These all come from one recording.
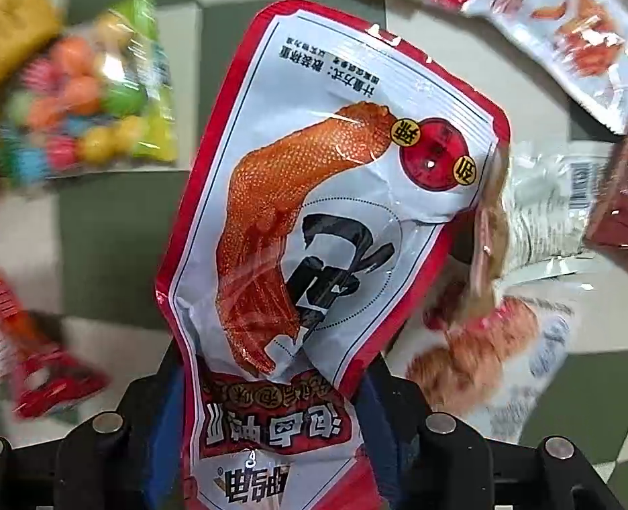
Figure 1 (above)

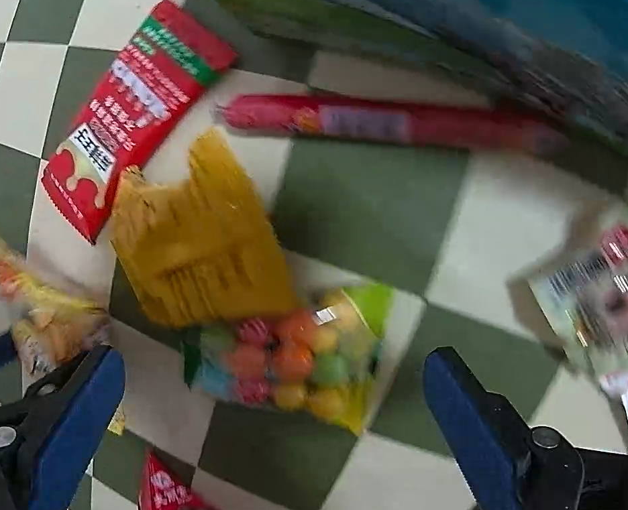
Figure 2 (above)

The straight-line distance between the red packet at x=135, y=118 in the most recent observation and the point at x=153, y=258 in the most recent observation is 8.2 centimetres.
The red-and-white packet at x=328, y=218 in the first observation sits 10.1 centimetres from the camera.
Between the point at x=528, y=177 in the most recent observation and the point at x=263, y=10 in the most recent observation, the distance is 13.1 centimetres.
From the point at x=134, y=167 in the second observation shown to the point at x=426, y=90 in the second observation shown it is 14.9 centimetres.
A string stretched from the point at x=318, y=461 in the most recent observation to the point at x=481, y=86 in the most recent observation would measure 20.6 centimetres.
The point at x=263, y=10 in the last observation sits 13.2 centimetres from the camera.
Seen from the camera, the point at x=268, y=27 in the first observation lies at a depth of 8.8 centimetres.
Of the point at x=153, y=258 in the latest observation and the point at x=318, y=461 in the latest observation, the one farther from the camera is the point at x=318, y=461 in the latest observation.
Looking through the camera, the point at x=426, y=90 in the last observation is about 16.7 centimetres away.
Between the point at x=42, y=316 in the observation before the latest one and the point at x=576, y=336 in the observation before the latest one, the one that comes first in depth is the point at x=576, y=336 in the observation before the latest one.
